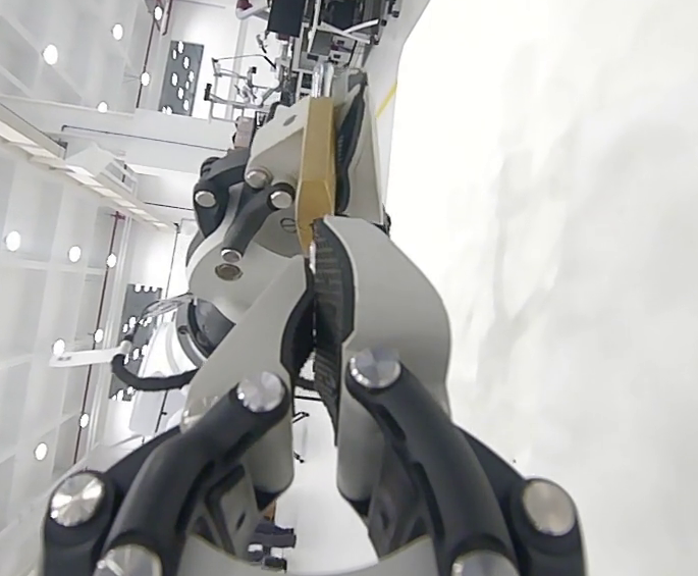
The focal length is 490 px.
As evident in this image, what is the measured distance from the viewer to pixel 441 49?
467mm

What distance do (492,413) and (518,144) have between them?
0.537ft

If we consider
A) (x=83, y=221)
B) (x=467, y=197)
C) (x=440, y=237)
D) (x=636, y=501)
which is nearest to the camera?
(x=636, y=501)

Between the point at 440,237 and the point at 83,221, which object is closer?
the point at 440,237

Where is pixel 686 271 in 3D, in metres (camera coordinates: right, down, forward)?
(0.116, -0.006, 0.177)

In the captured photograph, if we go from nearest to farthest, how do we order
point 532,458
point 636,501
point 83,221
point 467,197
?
point 636,501 → point 532,458 → point 467,197 → point 83,221

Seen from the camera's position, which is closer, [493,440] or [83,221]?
[493,440]

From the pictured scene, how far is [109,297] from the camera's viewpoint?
648.2cm

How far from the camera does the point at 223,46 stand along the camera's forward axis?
627.3 centimetres

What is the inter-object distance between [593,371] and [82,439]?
24.247 ft

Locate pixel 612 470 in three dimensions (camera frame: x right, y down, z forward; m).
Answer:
(0.103, 0.070, 0.203)

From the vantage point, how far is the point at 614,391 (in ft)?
0.68

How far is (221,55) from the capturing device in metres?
6.28

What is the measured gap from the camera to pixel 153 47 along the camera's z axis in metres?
6.13

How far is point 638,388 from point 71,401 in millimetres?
7285

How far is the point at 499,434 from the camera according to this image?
29.6 cm

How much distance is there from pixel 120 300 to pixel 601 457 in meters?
7.08

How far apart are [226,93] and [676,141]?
22.586ft

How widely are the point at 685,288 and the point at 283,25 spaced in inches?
197.58

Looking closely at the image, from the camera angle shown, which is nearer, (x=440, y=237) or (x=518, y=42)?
(x=518, y=42)

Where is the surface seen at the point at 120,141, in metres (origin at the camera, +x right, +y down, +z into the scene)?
(-2.417, -1.608, 4.937)

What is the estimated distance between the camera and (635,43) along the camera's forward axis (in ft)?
0.69

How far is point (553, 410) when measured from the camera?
245 millimetres
